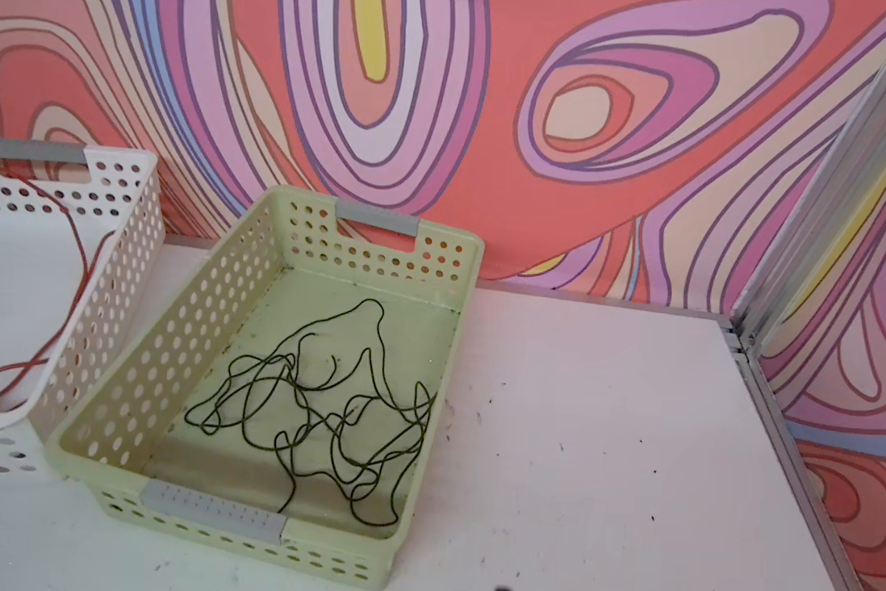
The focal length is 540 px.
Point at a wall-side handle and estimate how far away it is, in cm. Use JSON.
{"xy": [357, 213], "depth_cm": 51.3}
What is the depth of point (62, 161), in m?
0.513
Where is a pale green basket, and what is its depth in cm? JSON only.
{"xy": [288, 270], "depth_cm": 55.4}
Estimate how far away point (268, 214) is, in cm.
51.0
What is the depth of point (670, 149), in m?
0.533
